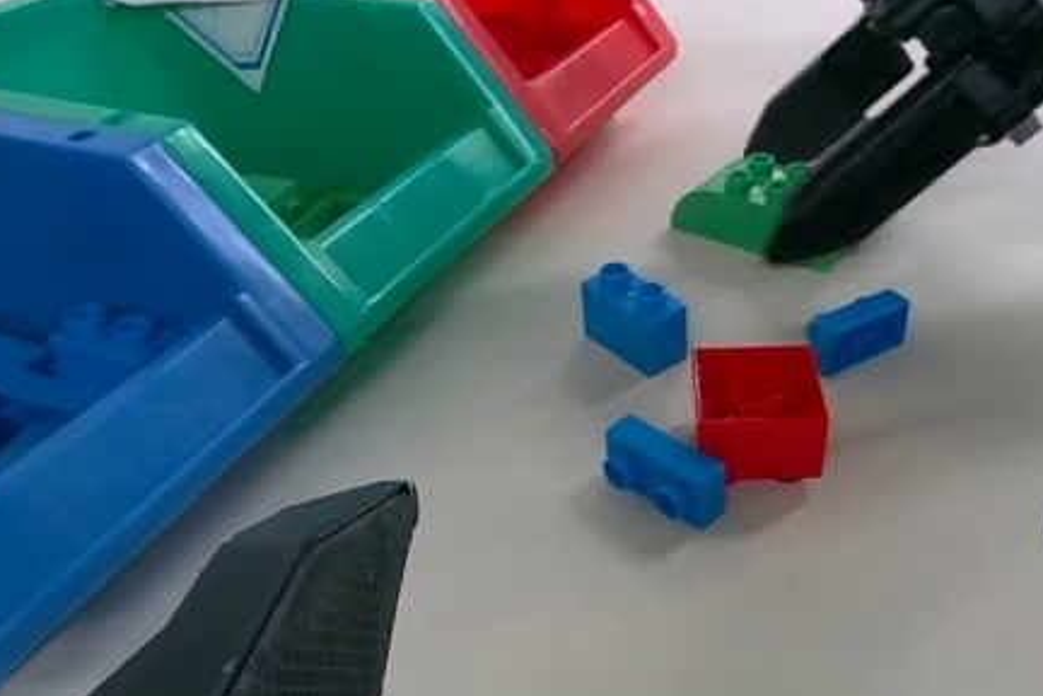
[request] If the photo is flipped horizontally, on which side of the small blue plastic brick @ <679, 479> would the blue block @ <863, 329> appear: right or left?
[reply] left
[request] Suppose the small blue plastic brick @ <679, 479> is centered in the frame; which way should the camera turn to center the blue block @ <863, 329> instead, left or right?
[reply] right
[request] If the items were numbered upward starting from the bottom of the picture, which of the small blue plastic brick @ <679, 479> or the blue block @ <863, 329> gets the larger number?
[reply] the blue block
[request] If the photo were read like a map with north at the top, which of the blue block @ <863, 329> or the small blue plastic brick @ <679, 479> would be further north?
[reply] the blue block
